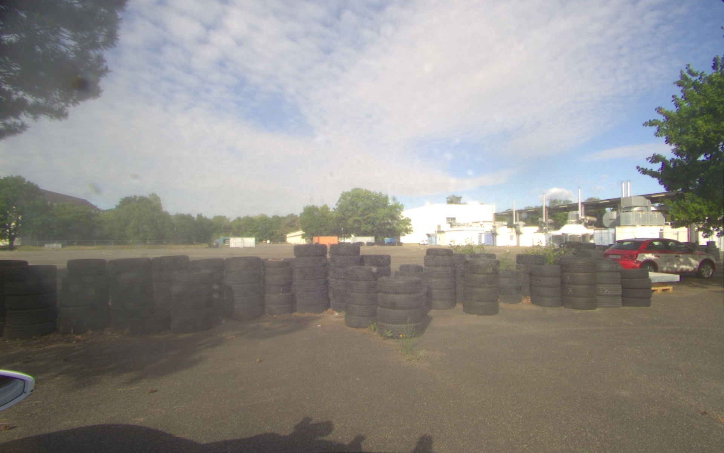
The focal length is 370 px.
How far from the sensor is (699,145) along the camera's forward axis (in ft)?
28.8

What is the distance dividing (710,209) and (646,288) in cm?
397

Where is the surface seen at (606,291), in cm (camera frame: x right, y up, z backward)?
(532, -121, -805)

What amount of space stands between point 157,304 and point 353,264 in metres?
3.59

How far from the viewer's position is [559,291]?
814 centimetres

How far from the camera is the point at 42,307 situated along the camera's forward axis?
232 inches

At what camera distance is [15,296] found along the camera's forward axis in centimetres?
581

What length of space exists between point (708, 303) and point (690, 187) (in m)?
4.10

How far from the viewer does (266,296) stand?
7.07m

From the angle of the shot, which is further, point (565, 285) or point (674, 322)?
point (565, 285)

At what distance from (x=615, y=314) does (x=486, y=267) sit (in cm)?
287

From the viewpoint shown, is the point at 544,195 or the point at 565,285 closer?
the point at 565,285

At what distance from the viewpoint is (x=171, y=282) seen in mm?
6525

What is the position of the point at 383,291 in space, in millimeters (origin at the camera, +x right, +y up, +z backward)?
(305, -802, -5340)

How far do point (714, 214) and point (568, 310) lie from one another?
5.61 m

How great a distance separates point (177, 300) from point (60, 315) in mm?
3044

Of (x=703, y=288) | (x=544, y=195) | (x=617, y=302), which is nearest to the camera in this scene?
(x=617, y=302)

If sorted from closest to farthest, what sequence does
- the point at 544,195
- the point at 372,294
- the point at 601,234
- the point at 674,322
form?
1. the point at 372,294
2. the point at 674,322
3. the point at 601,234
4. the point at 544,195

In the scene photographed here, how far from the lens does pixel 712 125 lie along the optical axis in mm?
8657

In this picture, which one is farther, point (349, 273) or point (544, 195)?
point (544, 195)

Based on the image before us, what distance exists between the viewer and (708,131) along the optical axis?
868 centimetres

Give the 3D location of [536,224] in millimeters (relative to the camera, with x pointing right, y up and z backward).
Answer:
(35238, 1693, -75061)

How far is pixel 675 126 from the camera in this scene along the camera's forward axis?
29.8 ft
